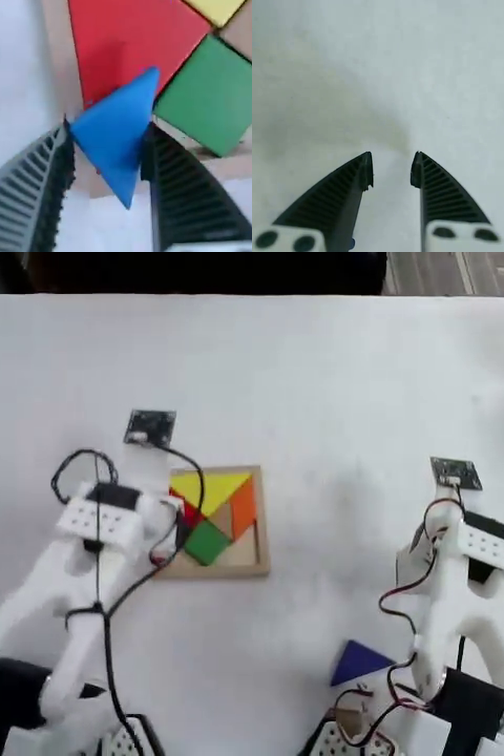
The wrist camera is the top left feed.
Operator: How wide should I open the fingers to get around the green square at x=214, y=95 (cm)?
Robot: Approximately 3 cm
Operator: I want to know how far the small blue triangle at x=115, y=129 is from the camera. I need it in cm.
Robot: Approximately 12 cm
